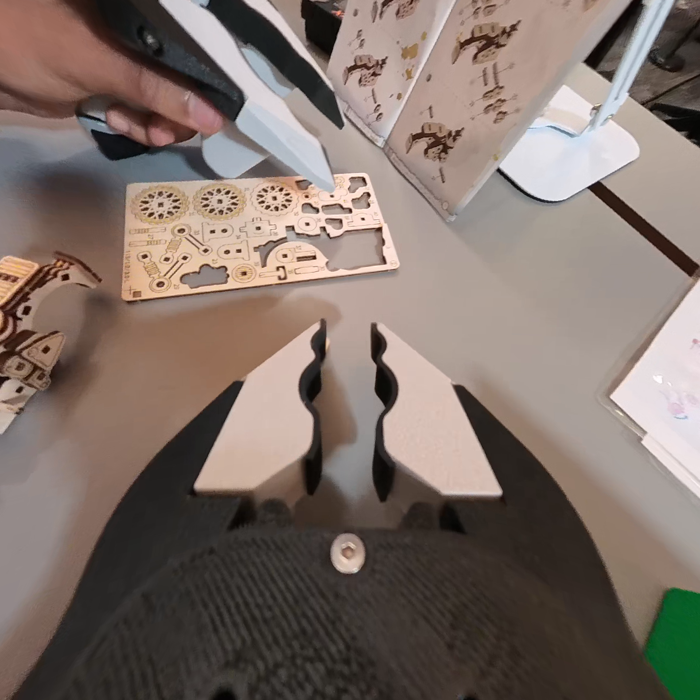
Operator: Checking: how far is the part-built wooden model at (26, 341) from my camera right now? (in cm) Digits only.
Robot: 12.5
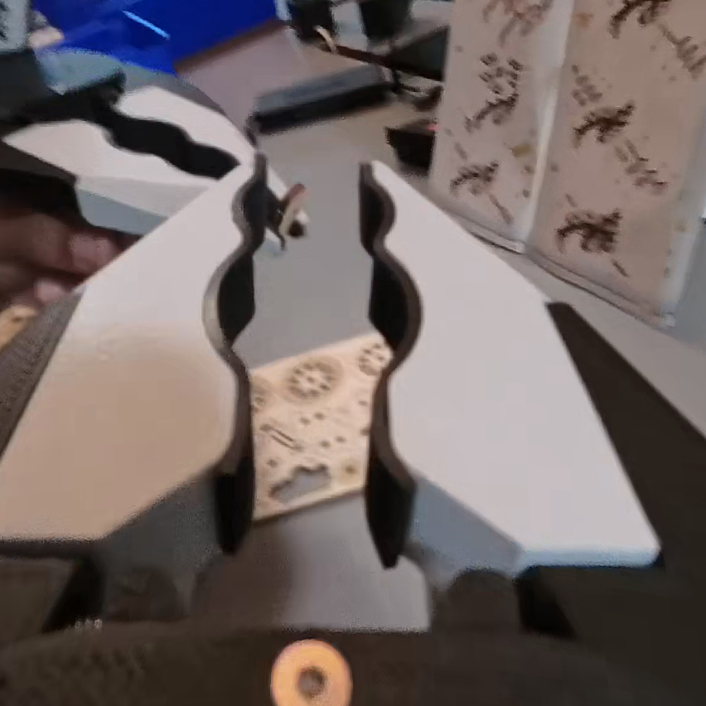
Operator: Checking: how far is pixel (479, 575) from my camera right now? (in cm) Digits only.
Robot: 6.7
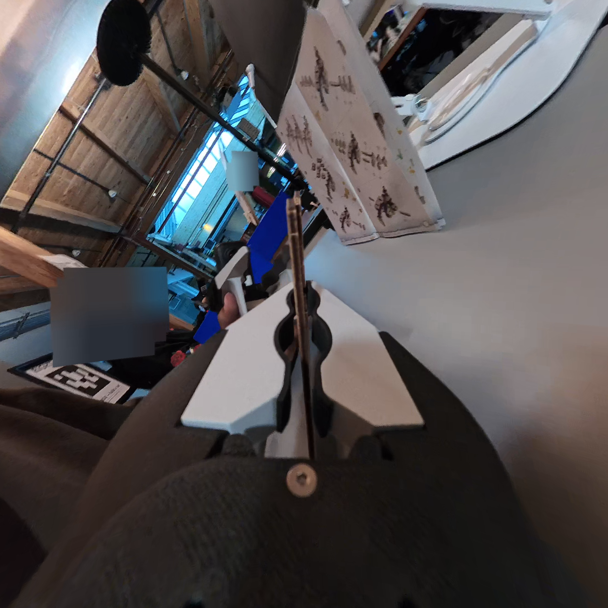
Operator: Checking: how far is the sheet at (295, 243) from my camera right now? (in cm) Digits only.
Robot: 9.3
